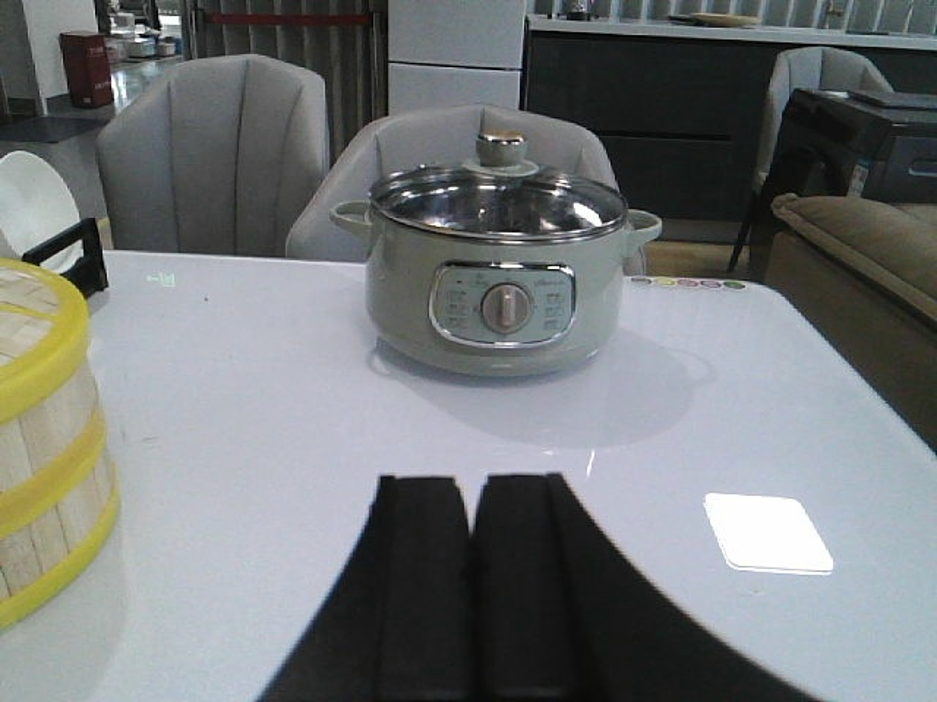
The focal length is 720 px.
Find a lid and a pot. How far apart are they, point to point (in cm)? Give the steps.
Lid: at (516, 201), depth ~ 64.7 cm
Pot: at (499, 249), depth ~ 56.3 cm
Gap in the image plane ~ 5.6 cm
Depth gap = 64.7 - 56.3 = 8.4 cm
Total distance = sqrt(gap in the image plane**2 + depth gap**2) = sqrt(5.6**2 + 8.4**2) = 10.1 cm
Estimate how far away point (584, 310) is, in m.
0.611
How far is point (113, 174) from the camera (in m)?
1.436
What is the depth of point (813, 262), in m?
1.509
